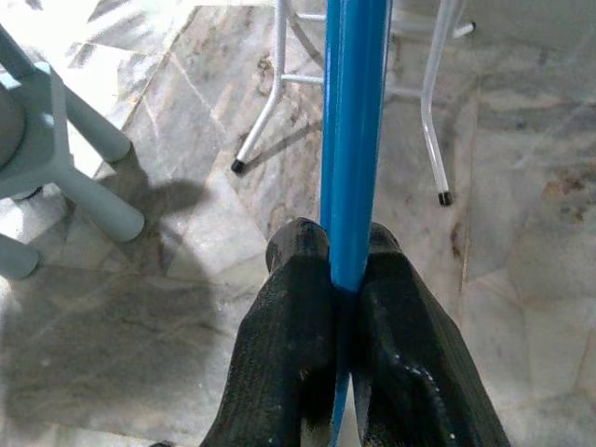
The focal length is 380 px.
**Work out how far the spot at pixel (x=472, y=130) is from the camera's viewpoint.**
93.0 centimeters

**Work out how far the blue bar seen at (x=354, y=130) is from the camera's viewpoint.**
6.0 centimeters

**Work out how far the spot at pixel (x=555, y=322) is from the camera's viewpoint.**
74.6 centimeters

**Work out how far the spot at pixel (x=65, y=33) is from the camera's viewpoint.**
127.2 centimeters

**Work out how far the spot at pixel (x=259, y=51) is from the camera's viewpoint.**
113.4 centimeters

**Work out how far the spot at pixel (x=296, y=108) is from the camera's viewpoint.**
101.9 centimeters

